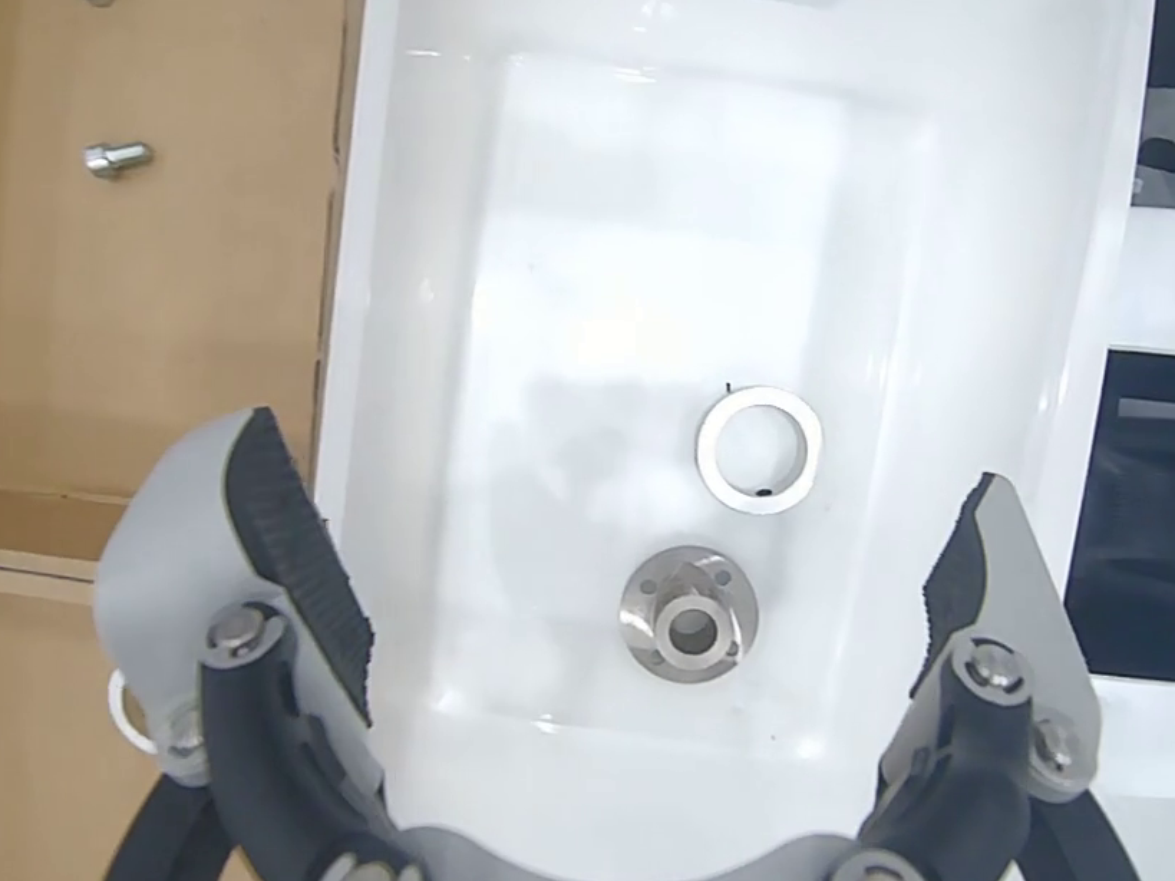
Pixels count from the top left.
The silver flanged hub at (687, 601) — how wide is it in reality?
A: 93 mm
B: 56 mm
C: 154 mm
B
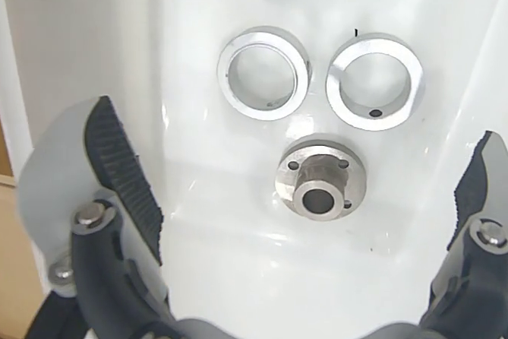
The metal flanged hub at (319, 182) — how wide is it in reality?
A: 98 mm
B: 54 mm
B
